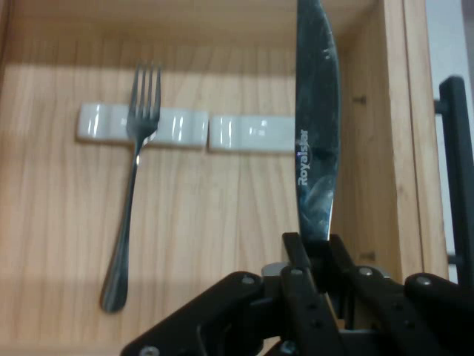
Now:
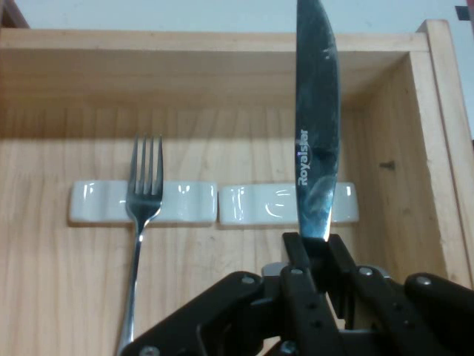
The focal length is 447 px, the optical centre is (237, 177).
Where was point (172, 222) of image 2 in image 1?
[167, 144]
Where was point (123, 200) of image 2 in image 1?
[124, 122]
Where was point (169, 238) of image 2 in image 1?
[164, 158]
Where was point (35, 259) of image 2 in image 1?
[46, 169]
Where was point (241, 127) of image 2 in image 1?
[234, 64]
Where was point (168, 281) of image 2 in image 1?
[161, 194]
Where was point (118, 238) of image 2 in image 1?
[119, 156]
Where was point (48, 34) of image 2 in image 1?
out of view
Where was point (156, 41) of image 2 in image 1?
out of view
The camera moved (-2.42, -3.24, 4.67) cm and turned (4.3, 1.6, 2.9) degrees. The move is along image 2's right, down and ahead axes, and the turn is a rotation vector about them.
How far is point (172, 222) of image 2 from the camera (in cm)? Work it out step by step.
Same point in image 1: (167, 144)
Lens distortion: small
Without the rotation = (167, 144) rotated by (-4.3, -1.6, -2.9) degrees = (154, 181)
Disparity in y = 181 − 222 = -41 px
Pixels from centre = 181 − 177 = 4 px
Depth = (focal length × move down − pixels from centre × move ahead) / disparity = (447 × (-3.24) − 4 × 4.67) / (-41) = (-1448.28 − 18.68) / (-41) = -1466.96 / (-41) = 35.8 cm
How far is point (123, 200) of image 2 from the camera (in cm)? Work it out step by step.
Same point in image 1: (124, 122)
Lens distortion: small
Without the rotation = (124, 122) rotated by (-4.3, -1.6, -2.9) degrees = (110, 162)
Disparity in y = 162 − 200 = -38 px
Pixels from centre = 162 − 177 = -15 px
Depth = (focal length × move down − pixels from centre × move ahead) / disparity = (447 × (-3.24) − (-15) × 4.67) / (-38) = (-1448.28 − (-70.05)) / (-38) = -1378.23 / (-38) = 36.3 cm
